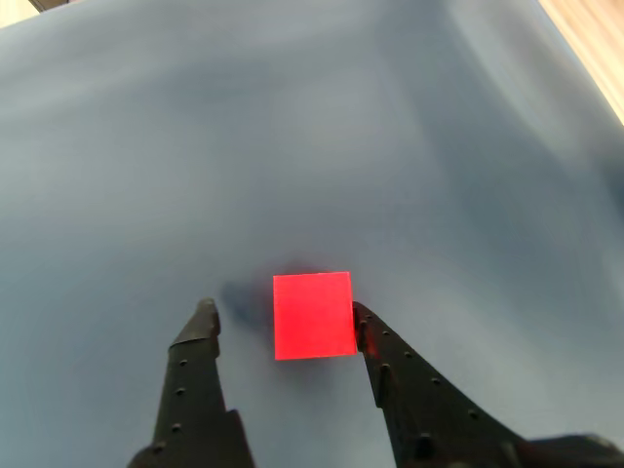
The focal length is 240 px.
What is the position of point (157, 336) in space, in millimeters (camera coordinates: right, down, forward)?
(-89, 62, 145)

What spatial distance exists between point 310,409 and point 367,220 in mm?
118

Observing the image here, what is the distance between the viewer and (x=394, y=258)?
0.509 feet

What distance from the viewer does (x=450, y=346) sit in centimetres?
14.4

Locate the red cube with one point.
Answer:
(312,315)

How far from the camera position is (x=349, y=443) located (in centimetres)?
13.4

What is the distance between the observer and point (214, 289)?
0.15 metres

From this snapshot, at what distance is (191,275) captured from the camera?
0.15 metres

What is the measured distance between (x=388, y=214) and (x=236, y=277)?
0.11 meters

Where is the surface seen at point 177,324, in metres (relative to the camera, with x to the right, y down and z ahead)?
(-0.078, 0.055, 0.147)

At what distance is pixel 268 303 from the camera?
0.15m

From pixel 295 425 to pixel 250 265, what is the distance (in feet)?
0.31

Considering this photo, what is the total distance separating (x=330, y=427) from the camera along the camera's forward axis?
135mm

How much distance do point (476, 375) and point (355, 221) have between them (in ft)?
0.38

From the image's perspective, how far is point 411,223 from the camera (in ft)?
0.53
